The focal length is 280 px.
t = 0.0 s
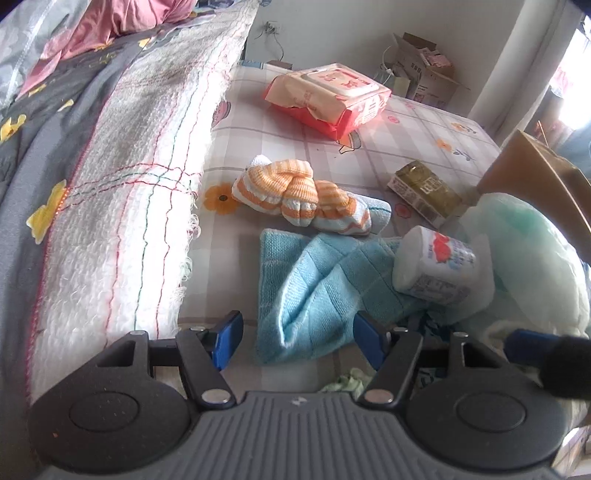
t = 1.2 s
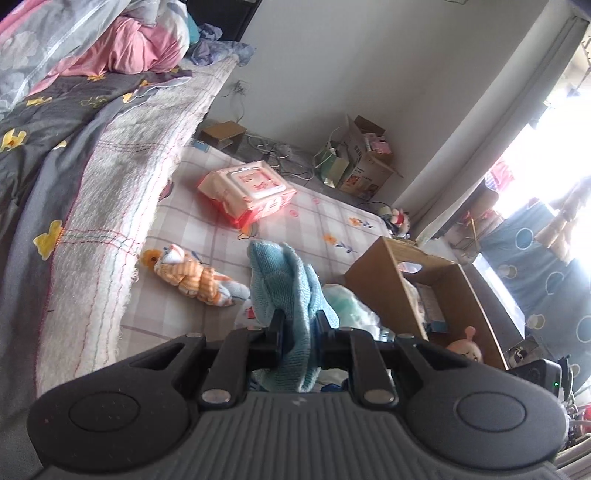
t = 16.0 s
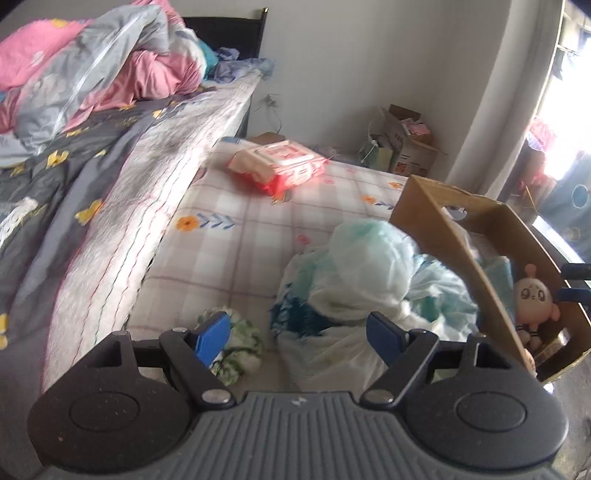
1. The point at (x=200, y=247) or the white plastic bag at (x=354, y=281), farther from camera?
The point at (x=200, y=247).
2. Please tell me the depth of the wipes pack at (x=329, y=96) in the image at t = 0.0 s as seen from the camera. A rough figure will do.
29 centimetres.
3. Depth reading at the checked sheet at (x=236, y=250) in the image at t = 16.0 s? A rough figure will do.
38 centimetres.
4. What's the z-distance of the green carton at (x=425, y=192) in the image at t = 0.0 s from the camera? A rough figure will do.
26 centimetres.
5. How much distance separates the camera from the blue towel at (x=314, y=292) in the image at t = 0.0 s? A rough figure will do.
16 centimetres.
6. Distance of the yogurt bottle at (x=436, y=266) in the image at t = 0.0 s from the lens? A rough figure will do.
17 centimetres.
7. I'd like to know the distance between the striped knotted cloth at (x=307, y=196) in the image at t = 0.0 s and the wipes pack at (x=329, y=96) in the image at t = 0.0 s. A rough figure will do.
17 centimetres.
